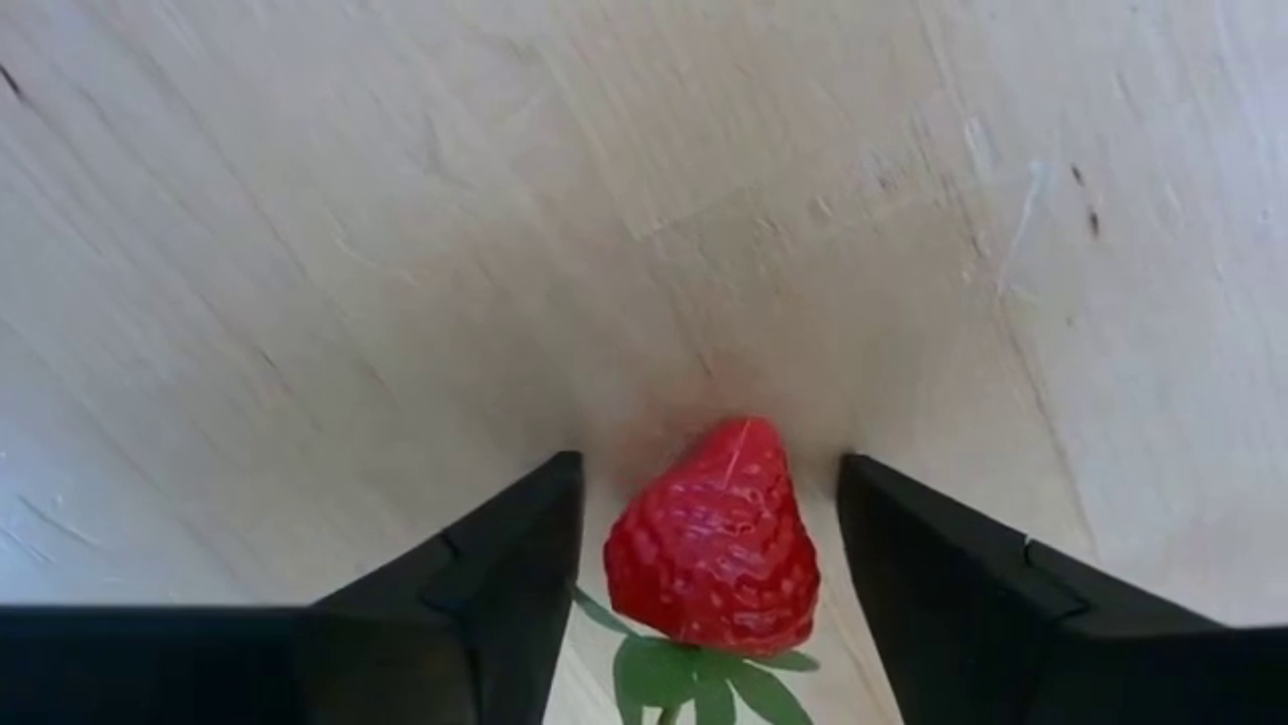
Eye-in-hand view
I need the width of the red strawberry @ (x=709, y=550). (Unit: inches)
1 in.

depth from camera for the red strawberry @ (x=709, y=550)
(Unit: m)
0.09 m.

